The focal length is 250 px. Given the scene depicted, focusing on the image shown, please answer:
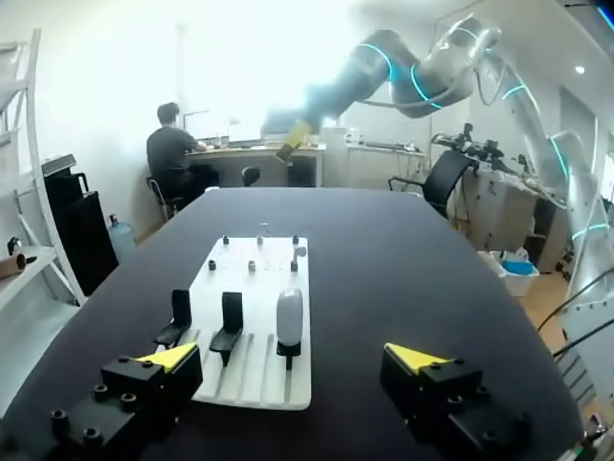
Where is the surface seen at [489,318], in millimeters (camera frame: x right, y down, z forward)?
(241, 106, 249)

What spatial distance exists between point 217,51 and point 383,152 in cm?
230.0

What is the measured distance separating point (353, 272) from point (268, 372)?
0.642 feet

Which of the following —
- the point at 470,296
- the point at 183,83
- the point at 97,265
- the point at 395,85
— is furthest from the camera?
the point at 183,83

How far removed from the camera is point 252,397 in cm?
16.8

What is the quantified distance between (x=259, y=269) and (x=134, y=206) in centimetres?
233.3

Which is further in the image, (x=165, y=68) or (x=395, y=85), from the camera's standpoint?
(x=165, y=68)

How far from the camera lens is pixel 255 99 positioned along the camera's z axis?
2607 mm

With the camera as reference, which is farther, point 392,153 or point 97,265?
point 392,153

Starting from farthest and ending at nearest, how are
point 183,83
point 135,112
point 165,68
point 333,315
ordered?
point 183,83 > point 165,68 > point 135,112 > point 333,315

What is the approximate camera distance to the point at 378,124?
257.6 cm

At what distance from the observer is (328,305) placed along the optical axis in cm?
28.5

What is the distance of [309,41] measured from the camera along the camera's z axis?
2.28 m

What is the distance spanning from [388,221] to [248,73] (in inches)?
110.37

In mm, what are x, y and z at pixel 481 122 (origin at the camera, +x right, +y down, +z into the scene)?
(1961, -1260, 2133)

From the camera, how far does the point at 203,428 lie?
0.14 metres

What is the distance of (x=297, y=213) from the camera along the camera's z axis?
1.850ft

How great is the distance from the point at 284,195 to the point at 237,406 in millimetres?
592

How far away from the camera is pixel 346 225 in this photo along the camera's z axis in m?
0.50

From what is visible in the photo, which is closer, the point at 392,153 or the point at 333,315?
the point at 333,315

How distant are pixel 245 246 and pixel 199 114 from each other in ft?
8.24

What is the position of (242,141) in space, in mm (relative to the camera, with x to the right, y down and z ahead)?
(-629, -903, 2355)

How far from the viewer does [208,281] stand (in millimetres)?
315
